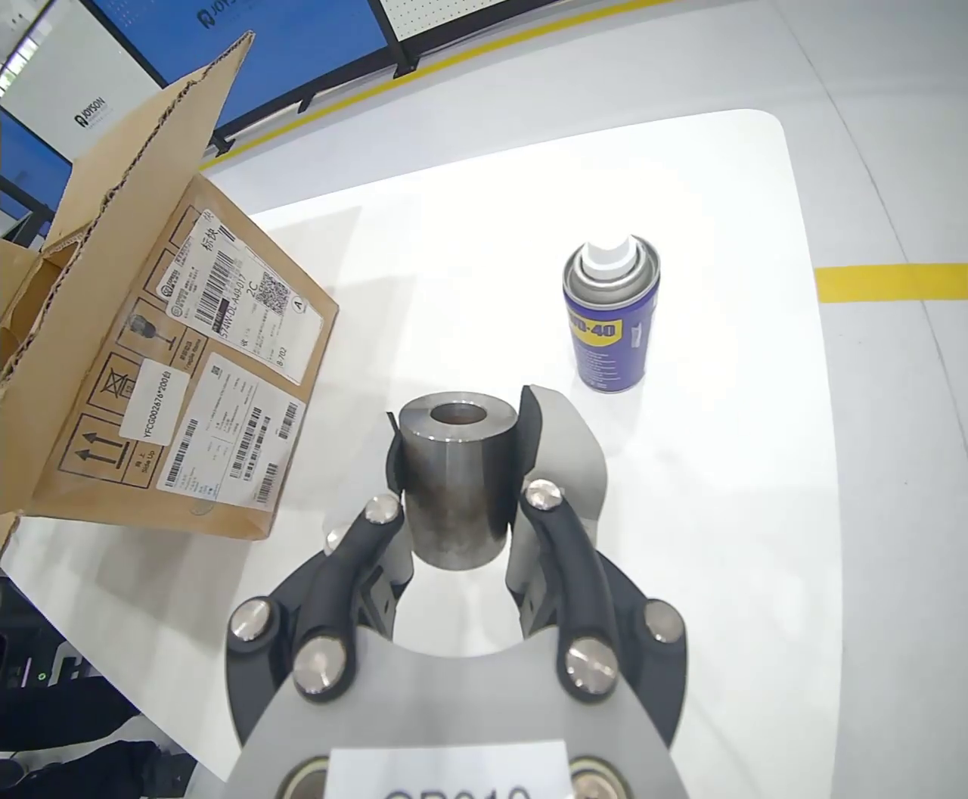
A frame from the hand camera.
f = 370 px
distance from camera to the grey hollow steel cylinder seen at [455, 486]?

Roughly 97 millimetres

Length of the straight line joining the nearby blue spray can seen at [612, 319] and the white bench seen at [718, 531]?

Roughly 127 millimetres

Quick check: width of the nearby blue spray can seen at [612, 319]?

Roughly 42 millimetres

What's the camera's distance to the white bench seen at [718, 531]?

Roughly 191 millimetres

